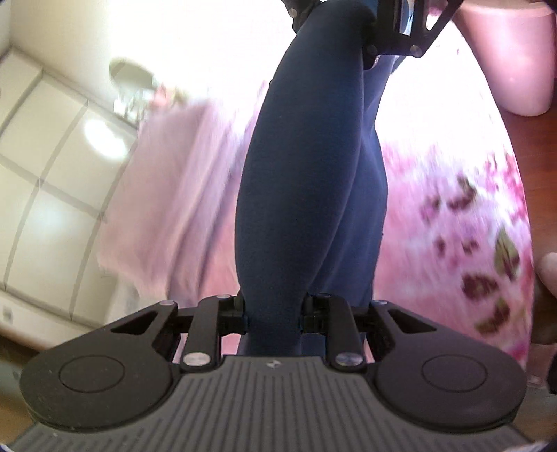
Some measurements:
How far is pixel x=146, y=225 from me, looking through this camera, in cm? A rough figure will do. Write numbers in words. Seventy-eight centimetres
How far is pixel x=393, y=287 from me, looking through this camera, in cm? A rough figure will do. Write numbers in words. Forty centimetres
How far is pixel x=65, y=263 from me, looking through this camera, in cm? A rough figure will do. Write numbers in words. One hundred seventy-two centimetres
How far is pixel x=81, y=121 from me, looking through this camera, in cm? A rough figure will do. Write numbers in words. One hundred seventy centimetres
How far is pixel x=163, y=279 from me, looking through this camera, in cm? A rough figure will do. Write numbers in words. Seventy-four centimetres
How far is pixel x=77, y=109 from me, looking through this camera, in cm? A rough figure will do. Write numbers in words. One hundred sixty-five centimetres
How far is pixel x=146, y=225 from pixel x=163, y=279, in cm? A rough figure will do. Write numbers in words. Nineteen centimetres
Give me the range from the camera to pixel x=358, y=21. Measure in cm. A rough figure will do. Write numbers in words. Eleven centimetres
